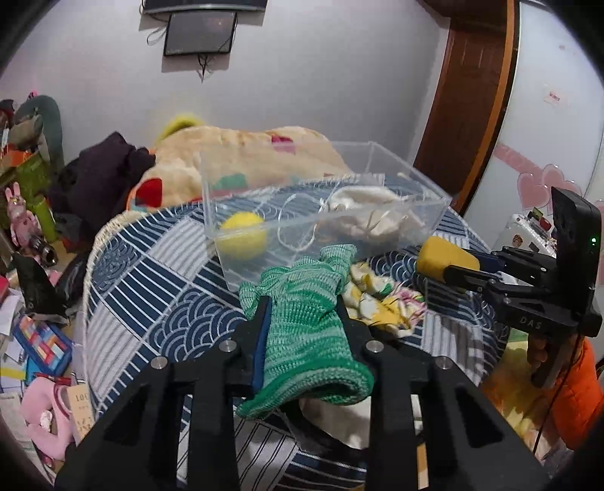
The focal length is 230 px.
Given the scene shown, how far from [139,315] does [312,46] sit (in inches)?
67.71

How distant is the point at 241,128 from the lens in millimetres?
1381

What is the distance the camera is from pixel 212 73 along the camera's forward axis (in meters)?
1.043

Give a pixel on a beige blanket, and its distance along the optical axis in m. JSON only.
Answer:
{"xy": [242, 159], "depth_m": 0.271}

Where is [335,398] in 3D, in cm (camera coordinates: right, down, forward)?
(1.2, 5.5, 6.9)

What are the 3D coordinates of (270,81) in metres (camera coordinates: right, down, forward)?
(-0.207, -1.061, 1.230)

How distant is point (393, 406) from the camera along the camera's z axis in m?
0.049

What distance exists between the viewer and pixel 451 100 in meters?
1.537

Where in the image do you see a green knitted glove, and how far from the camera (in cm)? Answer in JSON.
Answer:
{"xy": [306, 332], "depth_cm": 8.7}

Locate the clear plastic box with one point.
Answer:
(434,223)

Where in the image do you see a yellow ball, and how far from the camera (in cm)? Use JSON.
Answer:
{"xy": [244, 240], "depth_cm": 16.1}

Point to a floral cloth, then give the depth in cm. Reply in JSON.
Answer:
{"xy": [381, 302], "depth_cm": 14.4}

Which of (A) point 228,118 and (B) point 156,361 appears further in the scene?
(A) point 228,118

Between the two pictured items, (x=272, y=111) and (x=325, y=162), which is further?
(x=272, y=111)

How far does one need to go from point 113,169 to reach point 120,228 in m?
0.337

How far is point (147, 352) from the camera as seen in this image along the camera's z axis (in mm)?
144

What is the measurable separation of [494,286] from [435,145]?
232.0 cm

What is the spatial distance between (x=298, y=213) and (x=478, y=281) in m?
0.219

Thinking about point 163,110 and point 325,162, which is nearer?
point 325,162

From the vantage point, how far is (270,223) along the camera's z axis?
6.32 inches

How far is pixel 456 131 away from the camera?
159.5cm

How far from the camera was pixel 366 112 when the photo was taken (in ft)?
5.473
